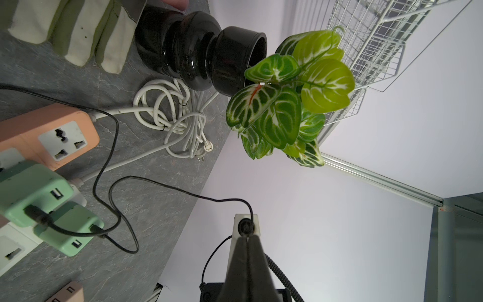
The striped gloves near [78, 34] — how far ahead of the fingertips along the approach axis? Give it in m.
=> 0.150 m
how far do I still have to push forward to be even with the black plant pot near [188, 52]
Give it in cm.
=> 19.9 cm
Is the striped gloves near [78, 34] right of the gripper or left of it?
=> Left
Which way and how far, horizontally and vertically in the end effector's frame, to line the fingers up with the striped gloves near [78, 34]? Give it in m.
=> Left by 0.176 m / up by 0.109 m
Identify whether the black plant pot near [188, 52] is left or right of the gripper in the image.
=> Left
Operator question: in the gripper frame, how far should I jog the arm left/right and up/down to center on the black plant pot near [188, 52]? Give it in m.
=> Left by 0.075 m / up by 0.094 m
